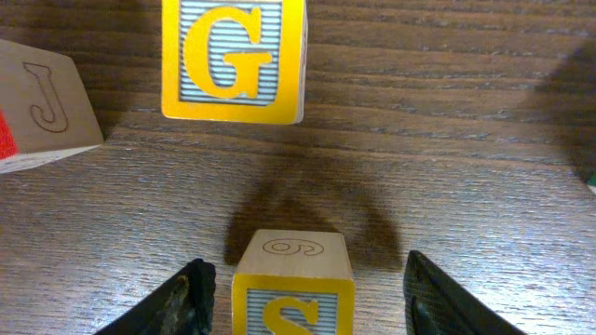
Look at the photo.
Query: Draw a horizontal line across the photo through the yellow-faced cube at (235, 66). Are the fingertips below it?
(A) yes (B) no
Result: (A) yes
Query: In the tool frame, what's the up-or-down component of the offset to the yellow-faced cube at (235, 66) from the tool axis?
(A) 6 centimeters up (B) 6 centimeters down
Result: (A) 6 centimeters up
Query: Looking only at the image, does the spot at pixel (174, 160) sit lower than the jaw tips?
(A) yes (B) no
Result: (B) no
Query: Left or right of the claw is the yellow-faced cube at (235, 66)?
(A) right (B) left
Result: (B) left
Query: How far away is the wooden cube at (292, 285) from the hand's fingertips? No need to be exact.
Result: 2 centimeters
